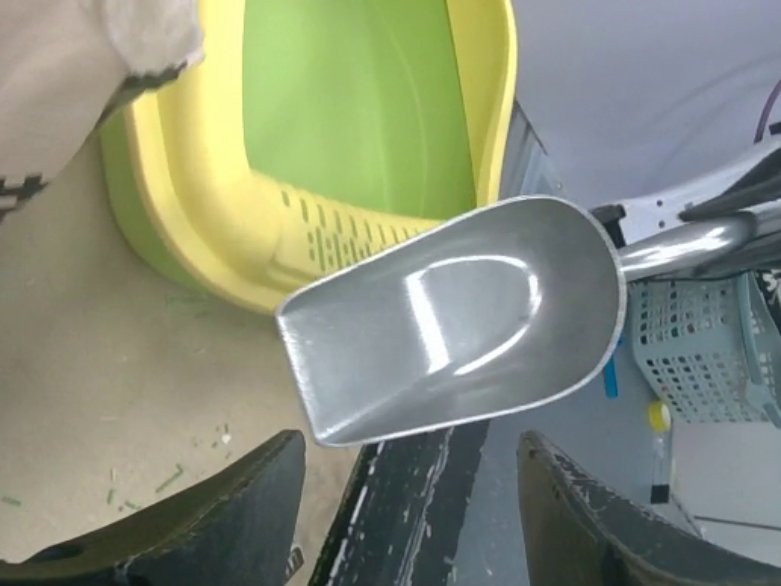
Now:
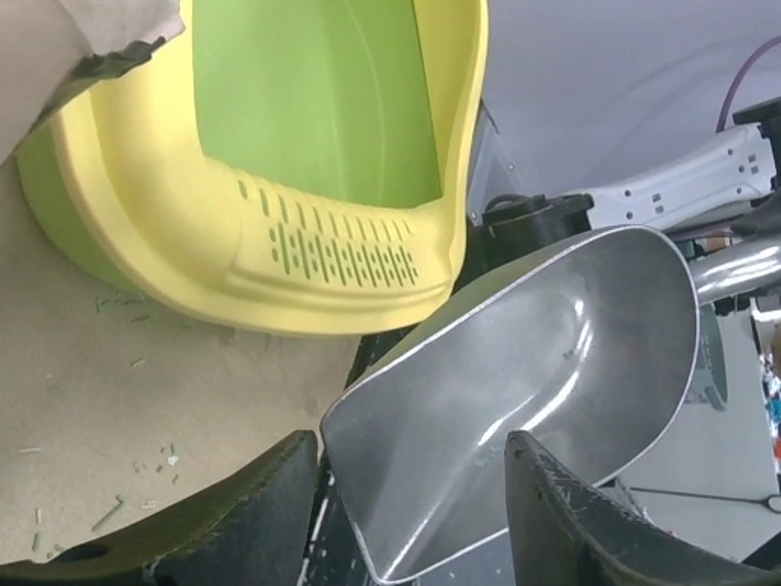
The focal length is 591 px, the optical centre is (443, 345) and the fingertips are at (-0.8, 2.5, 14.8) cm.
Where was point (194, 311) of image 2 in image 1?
[242, 300]
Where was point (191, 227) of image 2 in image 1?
[238, 228]
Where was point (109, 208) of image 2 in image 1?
[171, 210]
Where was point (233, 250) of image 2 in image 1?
[274, 248]
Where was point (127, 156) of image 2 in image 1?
[186, 166]
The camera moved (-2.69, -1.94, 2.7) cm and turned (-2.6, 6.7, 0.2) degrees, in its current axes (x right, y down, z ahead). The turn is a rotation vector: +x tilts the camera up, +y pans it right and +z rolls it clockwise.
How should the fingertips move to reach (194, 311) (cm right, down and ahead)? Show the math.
In image 1: (242, 300)
Lens distortion: small
Corrected for the turn = (242, 300) rotated by (2.6, -6.7, -0.2) degrees = (160, 271)
Disparity in y = 271 - 311 = -40 px
Pixels from centre = 271 - 345 = -74 px
Depth = (focal length * move down - pixels from centre * move ahead) / disparity = (591 * (-1.94) - (-74) * 2.7) / (-40) = (-1146.54 - (-199.8)) / (-40) = -946.74 / (-40) = 23.7 cm
Right of the camera = (x - centre x) * depth / focal length = (194 - 443) * 23.7 / 591 = -10.0 cm
Down from the camera = (y - centre y) * depth / focal length = (311 - 345) * 23.7 / 591 = -1.4 cm
From the fingertips = (right, down, depth) - fingertips = (-10.0, -1.4, 23.7) - (-0.8, 2.5, 14.8) = (-9.2, -3.9, 8.9) cm
Is that point where the fingertips would close? no
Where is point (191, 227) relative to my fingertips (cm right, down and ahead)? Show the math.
In image 1: (238, 228)
Lens distortion: small
Corrected for the turn = (238, 228) rotated by (2.6, -6.7, -0.2) degrees = (154, 194)
Disparity in x = 154 - 191 = -37 px
Pixels from centre = 154 - 443 = -289 px
Depth = (focal length * move right - pixels from centre * move ahead) / disparity = (591 * (-2.69) - (-289) * 2.7) / (-37) = (-1589.79 - (-780.3)) / (-37) = -809.49 / (-37) = 21.9 cm
Right of the camera = (x - centre x) * depth / focal length = (191 - 443) * 21.9 / 591 = -9.3 cm
Down from the camera = (y - centre y) * depth / focal length = (227 - 345) * 21.9 / 591 = -4.4 cm
From the fingertips = (right, down, depth) - fingertips = (-9.3, -4.4, 21.9) - (-0.8, 2.5, 14.8) = (-8.5, -6.9, 7.1) cm
Is that point where the fingertips would close? no
